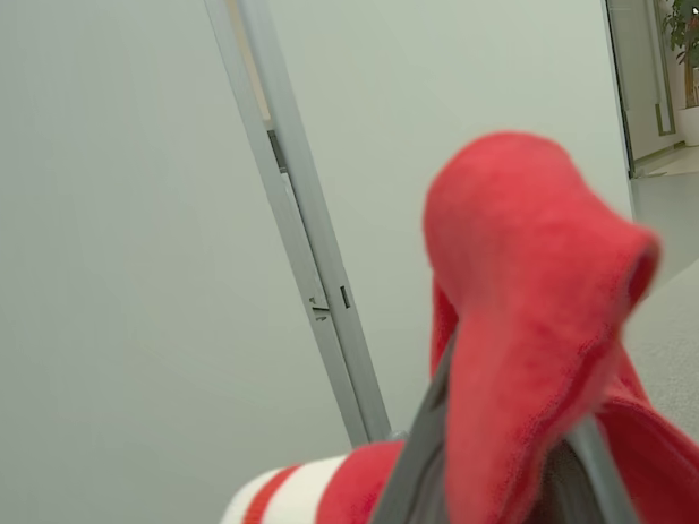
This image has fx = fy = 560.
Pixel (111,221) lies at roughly 698 mm from the camera.
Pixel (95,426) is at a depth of 677 mm.
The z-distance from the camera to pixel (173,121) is 741 mm.
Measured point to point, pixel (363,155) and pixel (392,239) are 139 mm apart.
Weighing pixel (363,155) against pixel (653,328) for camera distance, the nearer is pixel (653,328).
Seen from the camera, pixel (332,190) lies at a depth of 864 mm.
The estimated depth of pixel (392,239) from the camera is 922 mm.
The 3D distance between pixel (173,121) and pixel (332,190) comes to 228 mm.
